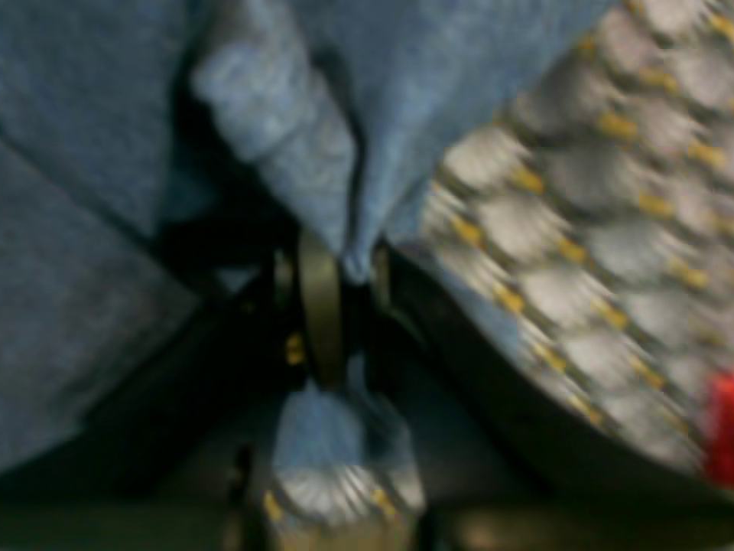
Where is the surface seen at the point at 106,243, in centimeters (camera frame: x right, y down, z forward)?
(-6.9, -0.8, 10.8)

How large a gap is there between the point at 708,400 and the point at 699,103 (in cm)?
11.7

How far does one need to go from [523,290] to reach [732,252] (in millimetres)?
88

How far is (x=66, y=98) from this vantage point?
96mm

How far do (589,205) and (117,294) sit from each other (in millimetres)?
150

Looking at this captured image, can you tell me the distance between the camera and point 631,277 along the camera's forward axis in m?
0.16

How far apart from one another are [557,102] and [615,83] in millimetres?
21

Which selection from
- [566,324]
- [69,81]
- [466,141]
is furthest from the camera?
[566,324]

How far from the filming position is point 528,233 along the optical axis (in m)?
0.14

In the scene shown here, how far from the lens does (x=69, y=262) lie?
10.5 cm

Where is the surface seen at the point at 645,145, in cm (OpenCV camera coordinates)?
(9.3, -4.4, 14.5)

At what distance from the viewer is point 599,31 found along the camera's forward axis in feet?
0.43

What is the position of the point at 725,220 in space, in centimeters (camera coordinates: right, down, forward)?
(13.3, -2.1, 16.1)

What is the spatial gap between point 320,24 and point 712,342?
7.34 inches

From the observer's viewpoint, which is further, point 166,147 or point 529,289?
point 529,289

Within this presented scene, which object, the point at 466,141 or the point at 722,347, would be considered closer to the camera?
the point at 466,141

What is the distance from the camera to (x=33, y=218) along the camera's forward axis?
0.333ft

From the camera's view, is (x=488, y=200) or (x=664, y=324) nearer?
(x=488, y=200)

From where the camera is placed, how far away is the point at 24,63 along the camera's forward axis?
0.304ft

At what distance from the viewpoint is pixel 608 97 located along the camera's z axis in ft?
0.45

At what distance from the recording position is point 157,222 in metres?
0.11

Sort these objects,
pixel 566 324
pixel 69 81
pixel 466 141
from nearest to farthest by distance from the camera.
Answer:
pixel 69 81
pixel 466 141
pixel 566 324

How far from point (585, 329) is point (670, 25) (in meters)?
0.10
